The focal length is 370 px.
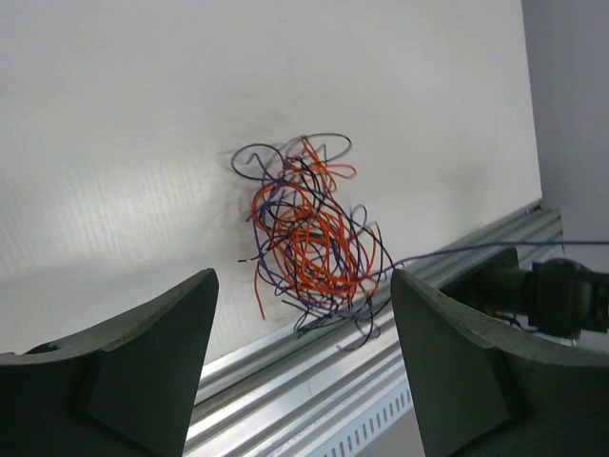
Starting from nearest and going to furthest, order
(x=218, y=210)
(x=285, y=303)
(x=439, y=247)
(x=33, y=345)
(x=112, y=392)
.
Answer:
1. (x=112, y=392)
2. (x=33, y=345)
3. (x=218, y=210)
4. (x=285, y=303)
5. (x=439, y=247)

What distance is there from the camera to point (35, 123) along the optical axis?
0.234m

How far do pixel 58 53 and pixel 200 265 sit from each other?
0.557 ft

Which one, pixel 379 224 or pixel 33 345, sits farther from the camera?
pixel 379 224

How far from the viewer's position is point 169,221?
0.281 metres

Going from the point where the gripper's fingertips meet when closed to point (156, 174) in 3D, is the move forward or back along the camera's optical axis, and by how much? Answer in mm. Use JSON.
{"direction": "forward", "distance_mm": 125}

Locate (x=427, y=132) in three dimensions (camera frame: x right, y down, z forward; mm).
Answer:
(166, -129, 452)

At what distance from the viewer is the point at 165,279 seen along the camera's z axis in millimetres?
280

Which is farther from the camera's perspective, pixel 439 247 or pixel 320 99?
pixel 439 247

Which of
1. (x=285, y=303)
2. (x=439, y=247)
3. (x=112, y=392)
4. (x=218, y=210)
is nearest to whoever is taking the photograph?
(x=112, y=392)

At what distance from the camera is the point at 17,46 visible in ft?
0.750

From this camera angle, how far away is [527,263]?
2.012 ft

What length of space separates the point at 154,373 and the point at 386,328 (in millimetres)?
360

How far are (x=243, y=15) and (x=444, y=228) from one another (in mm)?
340

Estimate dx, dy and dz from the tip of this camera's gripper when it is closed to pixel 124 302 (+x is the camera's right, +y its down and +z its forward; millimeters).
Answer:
(-119, 29, 115)

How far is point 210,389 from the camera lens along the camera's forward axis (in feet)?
0.990

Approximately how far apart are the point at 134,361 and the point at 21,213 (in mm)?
205

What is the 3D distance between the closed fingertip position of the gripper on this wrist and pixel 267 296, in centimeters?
18.4

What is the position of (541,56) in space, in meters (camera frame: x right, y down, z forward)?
(0.450, -0.325, 0.647)

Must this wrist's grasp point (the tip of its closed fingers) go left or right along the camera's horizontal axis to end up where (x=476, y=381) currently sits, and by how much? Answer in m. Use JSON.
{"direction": "right", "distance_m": 0.039}

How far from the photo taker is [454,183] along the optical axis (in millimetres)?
486

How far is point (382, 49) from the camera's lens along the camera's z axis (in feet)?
1.334

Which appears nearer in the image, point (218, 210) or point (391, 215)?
point (218, 210)

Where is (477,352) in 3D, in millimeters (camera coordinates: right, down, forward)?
(37, 23, 73)

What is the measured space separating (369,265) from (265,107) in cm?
19.4

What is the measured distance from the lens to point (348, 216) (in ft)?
1.250

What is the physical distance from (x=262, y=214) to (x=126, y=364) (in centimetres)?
25.0
